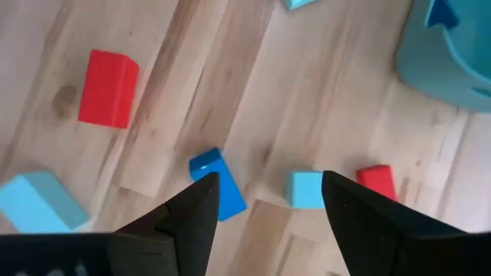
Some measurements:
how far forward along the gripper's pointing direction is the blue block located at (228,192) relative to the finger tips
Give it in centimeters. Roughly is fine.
10
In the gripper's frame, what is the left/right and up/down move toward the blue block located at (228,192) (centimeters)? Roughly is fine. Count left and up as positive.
3, -7
